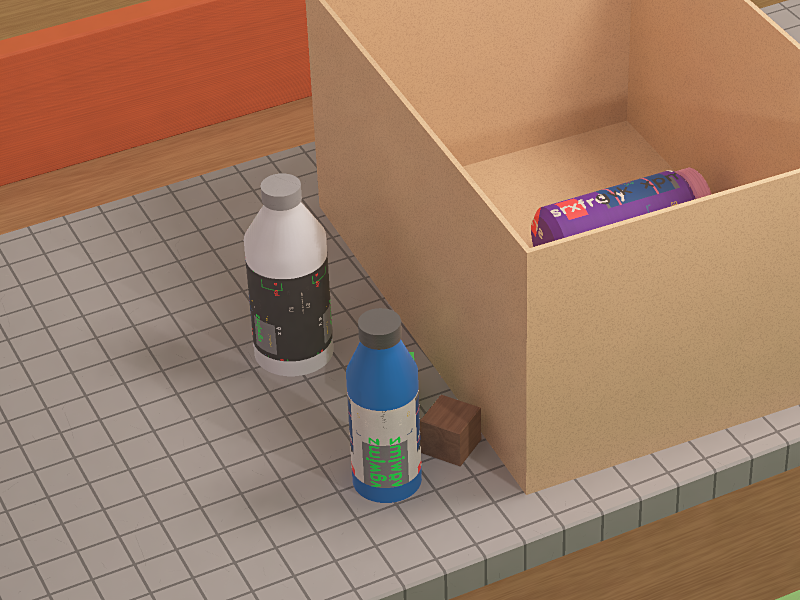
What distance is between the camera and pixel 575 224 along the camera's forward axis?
1768 mm

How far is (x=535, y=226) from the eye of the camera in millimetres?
1798

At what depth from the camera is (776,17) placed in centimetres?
212.2

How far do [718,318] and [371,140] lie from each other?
314 mm

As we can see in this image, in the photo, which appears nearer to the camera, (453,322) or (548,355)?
(548,355)

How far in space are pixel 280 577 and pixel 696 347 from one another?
0.340 metres

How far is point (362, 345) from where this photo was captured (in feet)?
5.066

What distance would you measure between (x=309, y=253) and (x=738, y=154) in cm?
38.0

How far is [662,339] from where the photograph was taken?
5.173 feet

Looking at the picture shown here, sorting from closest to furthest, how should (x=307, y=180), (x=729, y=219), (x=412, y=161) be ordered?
(x=729, y=219) < (x=412, y=161) < (x=307, y=180)

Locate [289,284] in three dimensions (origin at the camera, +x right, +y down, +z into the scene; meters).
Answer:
(-0.083, -0.012, 1.669)

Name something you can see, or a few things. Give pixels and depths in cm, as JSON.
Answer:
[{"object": "bottle", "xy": [288, 282], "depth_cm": 166.8}]

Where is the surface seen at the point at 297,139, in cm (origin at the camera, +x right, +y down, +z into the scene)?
(-15.9, -25.0, 344.7)

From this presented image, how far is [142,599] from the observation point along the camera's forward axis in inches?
60.66

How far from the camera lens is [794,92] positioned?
1.689 meters

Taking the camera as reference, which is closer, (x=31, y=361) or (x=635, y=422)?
(x=635, y=422)

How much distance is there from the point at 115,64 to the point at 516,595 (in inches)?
44.65

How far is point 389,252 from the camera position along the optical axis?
5.756 ft
